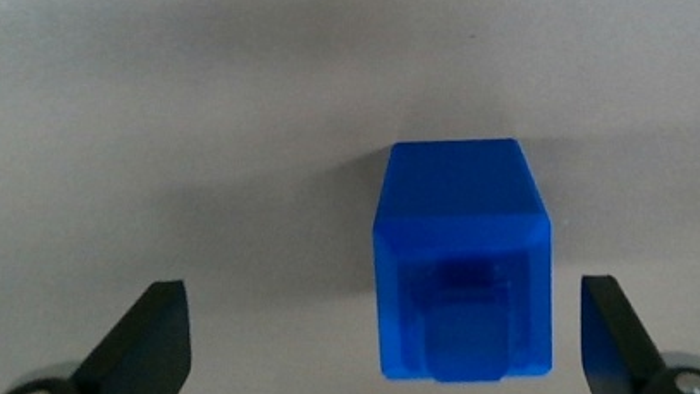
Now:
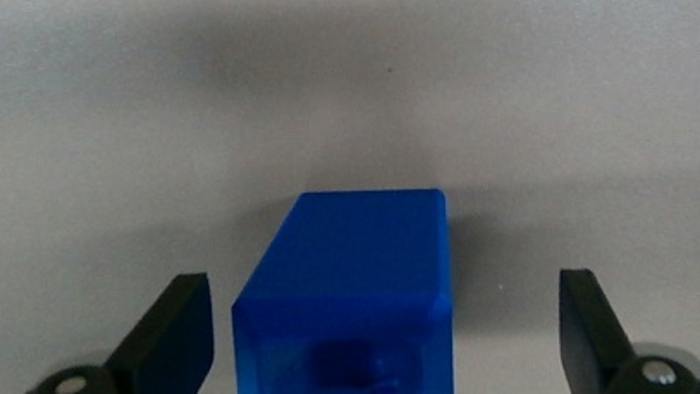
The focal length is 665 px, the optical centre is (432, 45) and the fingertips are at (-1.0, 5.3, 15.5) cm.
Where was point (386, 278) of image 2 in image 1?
[494, 205]
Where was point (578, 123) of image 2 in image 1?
[635, 80]
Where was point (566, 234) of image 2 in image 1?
[624, 177]
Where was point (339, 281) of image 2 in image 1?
[454, 208]
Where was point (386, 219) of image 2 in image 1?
[477, 162]
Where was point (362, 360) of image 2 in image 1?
[482, 266]
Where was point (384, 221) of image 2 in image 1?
[476, 163]
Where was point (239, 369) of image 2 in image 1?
[379, 276]
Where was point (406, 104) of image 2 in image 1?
[488, 65]
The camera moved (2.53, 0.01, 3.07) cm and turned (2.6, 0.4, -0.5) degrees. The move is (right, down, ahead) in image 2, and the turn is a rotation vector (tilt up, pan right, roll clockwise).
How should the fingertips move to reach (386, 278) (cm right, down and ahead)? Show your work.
Same point in image 1: (494, 205)
Lens distortion: small
With the camera's turn undone = (494, 205) rotated by (-2.6, -0.4, 0.5) degrees = (488, 238)
Shift in x = 488 - 386 = 102 px
Pixels from centre = 488 - 432 = 56 px
Depth = (focal length * move right - pixels from centre * move ahead) / shift = (665 * 2.53 - 56 * 3.07) / 102 = (1682.45 - 171.92) / 102 = 1510.53 / 102 = 14.8 cm
Right of the camera = (x - centre x) * depth / focal length = (386 - 432) * 14.8 / 665 = -1.0 cm
Down from the camera = (y - centre y) * depth / focal length = (278 - 45) * 14.8 / 665 = 5.2 cm
Offset = (right, down, depth) - fingertips = (-1.0, 5.2, 14.8) - (-1.0, 5.3, 15.5) = (0.0, -0.1, -0.7) cm
Between the fingers? yes
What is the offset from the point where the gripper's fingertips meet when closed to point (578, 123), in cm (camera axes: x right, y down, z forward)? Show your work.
Same point in image 1: (635, 80)
Lens distortion: small
With the camera's turn undone = (635, 80) rotated by (-2.6, -0.4, 0.5) degrees = (630, 112)
Shift in x = 630 - 578 = 52 px
Pixels from centre = 630 - 432 = 198 px
Depth = (focal length * move right - pixels from centre * move ahead) / shift = (665 * 2.53 - 198 * 3.07) / 52 = (1682.45 - 607.86) / 52 = 1074.59 / 52 = 20.7 cm
Right of the camera = (x - centre x) * depth / focal length = (578 - 432) * 20.7 / 665 = 4.5 cm
Down from the camera = (y - centre y) * depth / focal length = (123 - 45) * 20.7 / 665 = 2.4 cm
Offset = (right, down, depth) - fingertips = (4.5, 2.4, 20.7) - (-1.0, 5.3, 15.5) = (5.5, -2.9, 5.2) cm
Between the fingers? no
